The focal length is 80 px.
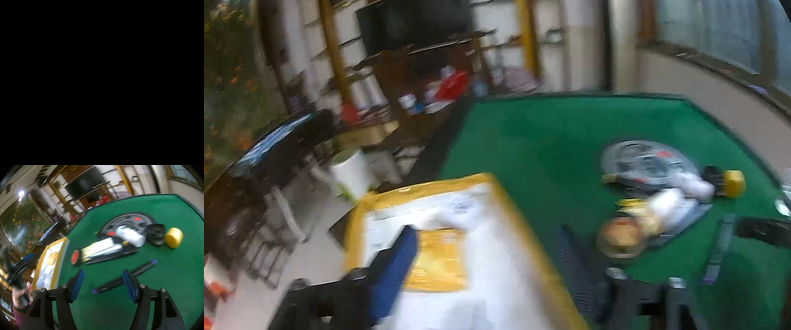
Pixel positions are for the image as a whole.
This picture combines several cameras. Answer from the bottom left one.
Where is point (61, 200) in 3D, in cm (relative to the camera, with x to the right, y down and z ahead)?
(-137.0, -175.9, 201.6)

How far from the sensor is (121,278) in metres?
0.155

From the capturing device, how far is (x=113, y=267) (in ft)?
0.606

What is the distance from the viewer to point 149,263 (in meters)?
0.143

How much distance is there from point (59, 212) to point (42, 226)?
0.887 m

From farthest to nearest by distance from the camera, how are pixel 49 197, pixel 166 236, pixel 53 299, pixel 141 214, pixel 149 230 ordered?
pixel 49 197 → pixel 141 214 → pixel 149 230 → pixel 166 236 → pixel 53 299

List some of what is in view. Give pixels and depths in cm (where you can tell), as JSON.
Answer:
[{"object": "box", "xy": [51, 261]}, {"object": "white bottle", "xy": [131, 236], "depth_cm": 18.3}, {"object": "yellow cylinder", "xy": [174, 238]}, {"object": "red-capped roll", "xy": [75, 257], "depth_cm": 23.5}, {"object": "round grey disc", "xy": [127, 220], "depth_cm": 27.7}]

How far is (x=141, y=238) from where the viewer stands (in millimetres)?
171

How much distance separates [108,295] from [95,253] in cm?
11.2

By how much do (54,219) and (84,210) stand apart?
4.453 ft

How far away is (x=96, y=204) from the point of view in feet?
6.331

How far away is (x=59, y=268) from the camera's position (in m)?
0.276

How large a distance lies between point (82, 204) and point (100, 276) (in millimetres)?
2574

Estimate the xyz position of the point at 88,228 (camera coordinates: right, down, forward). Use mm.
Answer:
(-72, -127, 401)

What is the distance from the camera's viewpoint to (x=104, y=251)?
0.204 m

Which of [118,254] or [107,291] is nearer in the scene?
[107,291]

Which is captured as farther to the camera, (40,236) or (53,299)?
(40,236)

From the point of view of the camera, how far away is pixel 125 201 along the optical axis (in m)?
0.438
